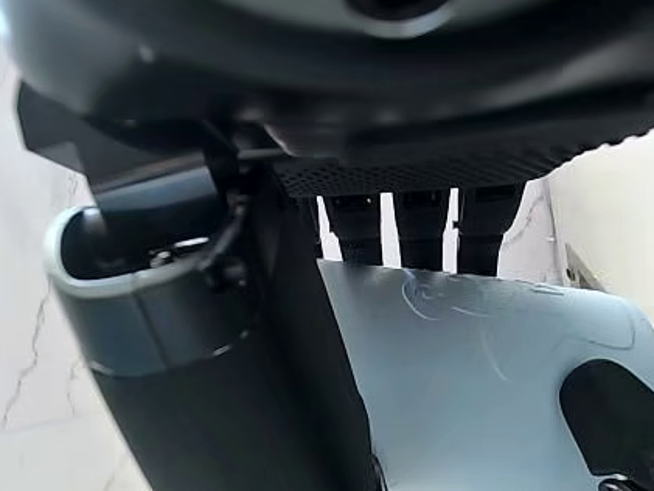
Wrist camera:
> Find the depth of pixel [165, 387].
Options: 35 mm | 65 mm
65 mm
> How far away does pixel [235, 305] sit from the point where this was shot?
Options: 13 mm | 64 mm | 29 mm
64 mm
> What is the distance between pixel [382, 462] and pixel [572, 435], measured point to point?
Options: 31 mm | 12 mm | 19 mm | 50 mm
50 mm
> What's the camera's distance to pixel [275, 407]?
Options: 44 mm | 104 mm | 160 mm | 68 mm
68 mm
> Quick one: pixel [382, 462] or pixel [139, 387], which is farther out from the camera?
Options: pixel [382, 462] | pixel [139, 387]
pixel [382, 462]
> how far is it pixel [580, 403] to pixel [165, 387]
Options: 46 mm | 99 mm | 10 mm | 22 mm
99 mm
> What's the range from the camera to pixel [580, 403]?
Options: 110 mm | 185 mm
110 mm
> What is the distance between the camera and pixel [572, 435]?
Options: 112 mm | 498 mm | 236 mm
112 mm
